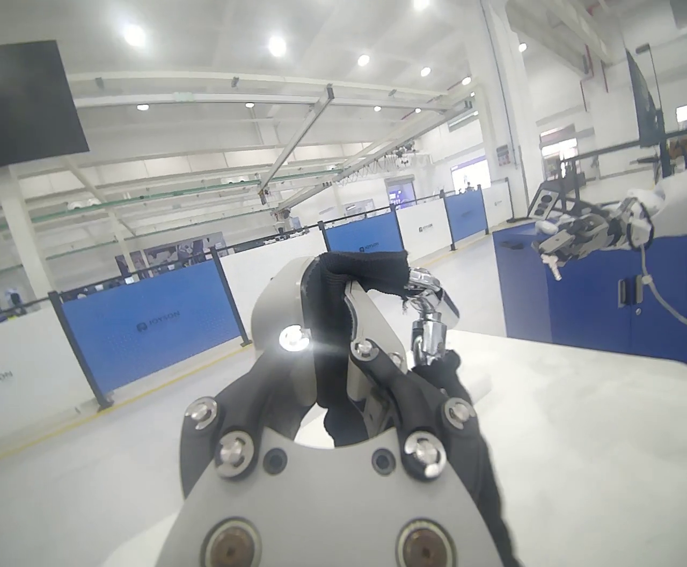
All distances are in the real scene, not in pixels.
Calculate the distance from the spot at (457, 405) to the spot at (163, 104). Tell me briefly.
18.3 feet or so.

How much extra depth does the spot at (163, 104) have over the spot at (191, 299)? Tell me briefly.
by 3.9 feet

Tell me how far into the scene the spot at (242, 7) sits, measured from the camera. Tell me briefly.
About 9.7 feet.

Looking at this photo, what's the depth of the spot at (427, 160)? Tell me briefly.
Maybe 20.9 feet.

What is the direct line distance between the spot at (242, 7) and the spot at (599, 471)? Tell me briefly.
Around 15.8 feet, point to point.

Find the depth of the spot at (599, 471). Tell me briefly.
I'd estimate 1.0 feet.

